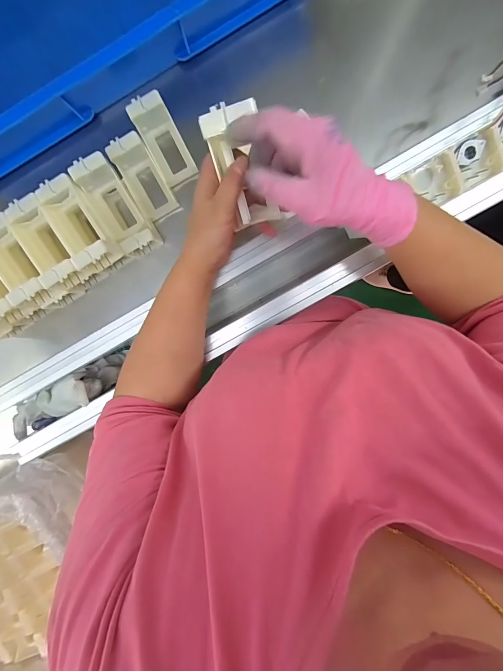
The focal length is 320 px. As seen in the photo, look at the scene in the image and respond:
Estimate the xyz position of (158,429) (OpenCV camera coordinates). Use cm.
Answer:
(-8.5, 8.5, 28.7)

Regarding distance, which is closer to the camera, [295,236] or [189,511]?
[189,511]

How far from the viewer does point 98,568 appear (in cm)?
18.6

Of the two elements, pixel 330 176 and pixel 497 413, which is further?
pixel 330 176

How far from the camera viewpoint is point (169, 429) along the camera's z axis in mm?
291

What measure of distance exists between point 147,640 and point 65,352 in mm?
319

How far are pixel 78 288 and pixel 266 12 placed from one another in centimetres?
48.2

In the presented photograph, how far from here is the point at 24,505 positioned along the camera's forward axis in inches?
16.52

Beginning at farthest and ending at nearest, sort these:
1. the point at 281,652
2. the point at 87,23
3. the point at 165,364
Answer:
the point at 87,23 → the point at 165,364 → the point at 281,652

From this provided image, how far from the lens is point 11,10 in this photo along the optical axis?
0.433 m

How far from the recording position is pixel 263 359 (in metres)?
0.293

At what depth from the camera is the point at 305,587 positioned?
0.160 metres

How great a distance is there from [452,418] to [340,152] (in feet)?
0.660

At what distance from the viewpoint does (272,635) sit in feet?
0.490

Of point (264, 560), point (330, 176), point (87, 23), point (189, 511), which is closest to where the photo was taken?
point (264, 560)

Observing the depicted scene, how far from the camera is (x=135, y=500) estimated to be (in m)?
0.220

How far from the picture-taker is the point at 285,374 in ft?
0.867

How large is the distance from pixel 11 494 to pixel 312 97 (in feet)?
2.448

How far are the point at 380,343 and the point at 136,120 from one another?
43.8 centimetres

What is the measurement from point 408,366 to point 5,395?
0.464m

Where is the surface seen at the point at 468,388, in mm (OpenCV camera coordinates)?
(136, 33, 199)

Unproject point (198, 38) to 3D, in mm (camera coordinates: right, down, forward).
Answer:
(-73, -408, 435)

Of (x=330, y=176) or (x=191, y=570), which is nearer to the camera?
(x=191, y=570)
